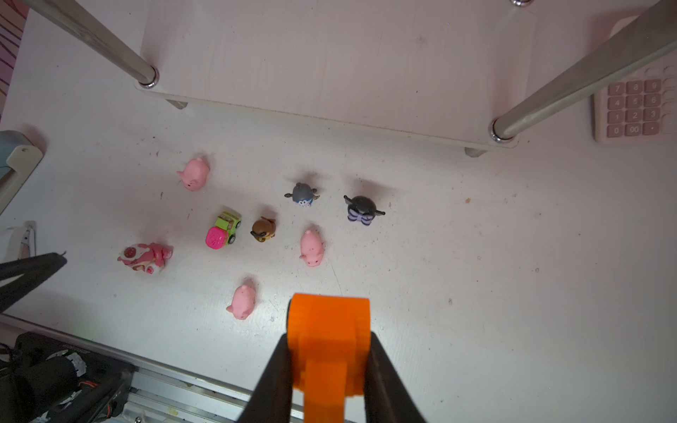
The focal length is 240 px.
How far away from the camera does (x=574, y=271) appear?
328 millimetres

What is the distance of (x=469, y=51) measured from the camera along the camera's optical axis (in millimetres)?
295

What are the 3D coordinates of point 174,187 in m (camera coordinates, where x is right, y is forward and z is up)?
(-0.246, 0.384, 0.036)

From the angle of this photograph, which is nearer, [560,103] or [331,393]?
[331,393]

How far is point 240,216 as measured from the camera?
372mm

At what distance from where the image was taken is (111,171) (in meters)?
0.394

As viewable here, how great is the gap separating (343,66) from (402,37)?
82mm

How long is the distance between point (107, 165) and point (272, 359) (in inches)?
19.11

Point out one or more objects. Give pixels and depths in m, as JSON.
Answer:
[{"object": "orange car", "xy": [328, 330], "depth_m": 0.076}, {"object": "pink bear", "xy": [145, 258], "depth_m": 0.335}]

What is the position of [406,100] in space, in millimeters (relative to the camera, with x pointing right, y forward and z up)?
(100, 297, 129)

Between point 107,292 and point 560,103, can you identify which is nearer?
point 560,103

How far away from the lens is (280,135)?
0.375 meters

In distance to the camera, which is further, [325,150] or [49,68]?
[49,68]

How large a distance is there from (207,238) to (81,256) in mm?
240

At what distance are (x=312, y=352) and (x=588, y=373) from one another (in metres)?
0.463

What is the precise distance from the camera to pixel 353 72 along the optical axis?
305 millimetres

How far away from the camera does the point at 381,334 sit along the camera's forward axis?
344 mm

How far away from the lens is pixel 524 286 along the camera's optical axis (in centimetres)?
33.2
